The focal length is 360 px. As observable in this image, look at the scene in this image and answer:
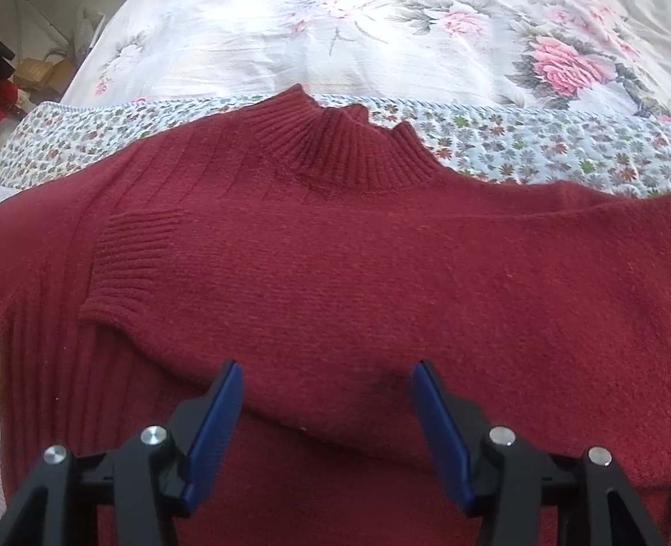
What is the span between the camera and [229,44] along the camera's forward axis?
1.878 feet

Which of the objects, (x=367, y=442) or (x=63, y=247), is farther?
(x=63, y=247)

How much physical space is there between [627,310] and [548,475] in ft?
0.36

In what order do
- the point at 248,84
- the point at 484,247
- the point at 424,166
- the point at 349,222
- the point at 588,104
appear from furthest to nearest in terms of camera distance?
the point at 248,84
the point at 588,104
the point at 424,166
the point at 349,222
the point at 484,247

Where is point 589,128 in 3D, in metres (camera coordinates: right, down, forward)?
(0.223, -0.128, 0.232)

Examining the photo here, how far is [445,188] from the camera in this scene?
23.4 cm

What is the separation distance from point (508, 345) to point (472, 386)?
0.02m

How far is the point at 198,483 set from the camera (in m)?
0.07

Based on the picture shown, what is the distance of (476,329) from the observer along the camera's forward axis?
5.41 inches

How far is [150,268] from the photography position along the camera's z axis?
0.17 meters

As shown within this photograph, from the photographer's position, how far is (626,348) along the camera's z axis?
0.378 ft

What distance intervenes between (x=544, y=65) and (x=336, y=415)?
537 mm

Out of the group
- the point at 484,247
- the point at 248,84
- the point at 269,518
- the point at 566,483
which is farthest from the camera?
the point at 248,84

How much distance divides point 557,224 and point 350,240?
0.12 meters

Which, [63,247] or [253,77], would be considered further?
[253,77]

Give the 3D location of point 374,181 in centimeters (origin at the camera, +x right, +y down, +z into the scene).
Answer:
(2.7, -6.3, 23.7)

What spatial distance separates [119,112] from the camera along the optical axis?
0.35 metres

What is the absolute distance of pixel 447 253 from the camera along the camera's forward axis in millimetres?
170

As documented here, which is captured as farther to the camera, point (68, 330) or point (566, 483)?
point (68, 330)

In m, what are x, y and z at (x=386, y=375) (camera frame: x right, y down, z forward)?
(0.020, 0.040, 0.133)

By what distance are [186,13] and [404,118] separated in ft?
2.51

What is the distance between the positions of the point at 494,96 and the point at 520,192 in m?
0.28

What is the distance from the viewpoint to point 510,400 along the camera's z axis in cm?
11.9
